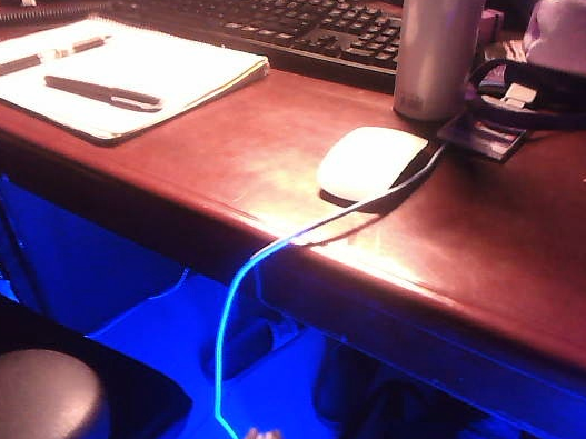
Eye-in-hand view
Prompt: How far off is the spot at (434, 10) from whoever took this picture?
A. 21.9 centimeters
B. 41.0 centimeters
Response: B

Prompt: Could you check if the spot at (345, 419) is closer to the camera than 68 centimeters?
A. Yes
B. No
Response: B

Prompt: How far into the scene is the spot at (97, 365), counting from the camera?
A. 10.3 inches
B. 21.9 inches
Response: B

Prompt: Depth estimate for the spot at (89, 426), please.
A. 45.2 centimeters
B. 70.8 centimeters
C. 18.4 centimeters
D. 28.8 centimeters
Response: D

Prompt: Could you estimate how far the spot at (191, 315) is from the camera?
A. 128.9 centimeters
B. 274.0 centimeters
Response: A

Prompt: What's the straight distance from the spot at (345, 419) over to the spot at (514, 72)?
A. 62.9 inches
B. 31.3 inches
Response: B

